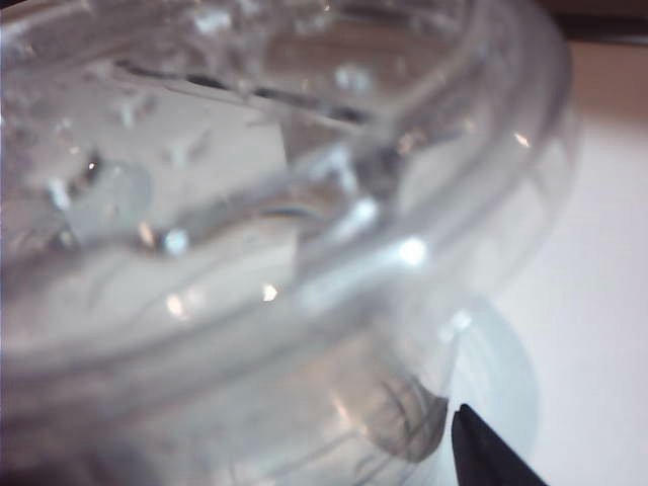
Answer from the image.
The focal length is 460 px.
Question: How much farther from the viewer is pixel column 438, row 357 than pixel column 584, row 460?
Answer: Pixel column 438, row 357 is 35 mm farther back.

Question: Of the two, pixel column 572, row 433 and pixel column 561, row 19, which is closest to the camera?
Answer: Pixel column 572, row 433 is nearer.

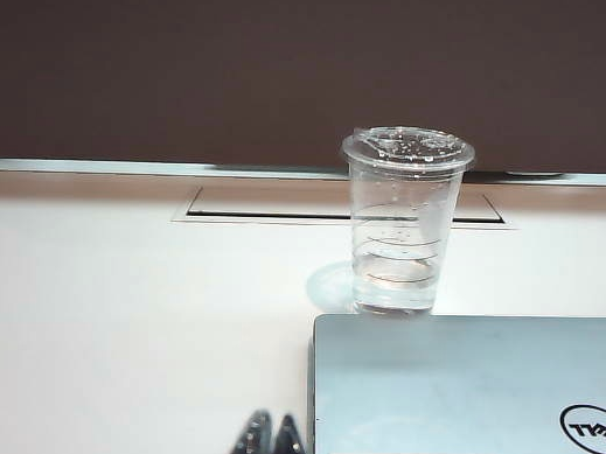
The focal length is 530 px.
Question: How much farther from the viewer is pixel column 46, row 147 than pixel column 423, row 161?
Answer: Pixel column 46, row 147 is 381 mm farther back.

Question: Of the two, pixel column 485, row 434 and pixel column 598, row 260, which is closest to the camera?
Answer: Pixel column 485, row 434 is nearer.

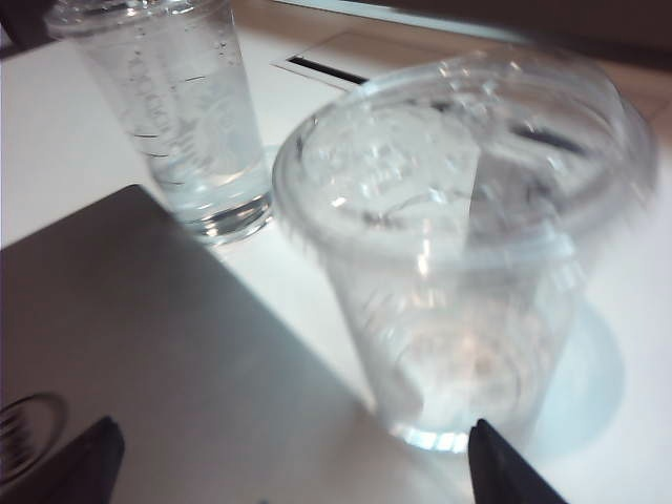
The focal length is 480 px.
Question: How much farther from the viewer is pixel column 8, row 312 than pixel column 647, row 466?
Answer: Pixel column 8, row 312 is 94 mm farther back.

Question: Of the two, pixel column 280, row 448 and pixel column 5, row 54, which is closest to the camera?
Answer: Pixel column 280, row 448 is nearer.

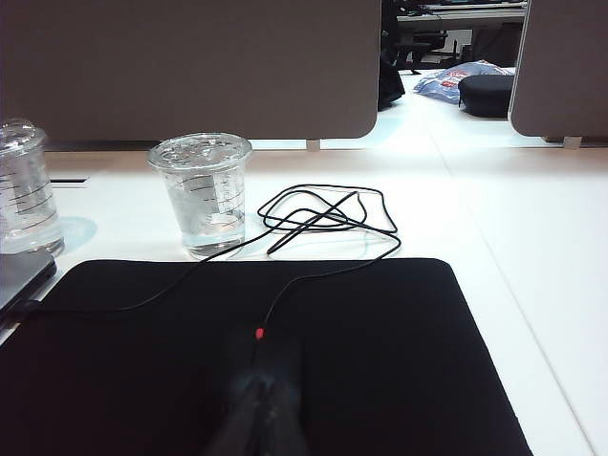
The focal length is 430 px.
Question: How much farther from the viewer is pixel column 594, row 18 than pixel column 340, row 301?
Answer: Pixel column 594, row 18 is 202 mm farther back.

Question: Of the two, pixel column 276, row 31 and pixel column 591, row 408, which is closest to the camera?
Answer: Pixel column 591, row 408 is nearer.

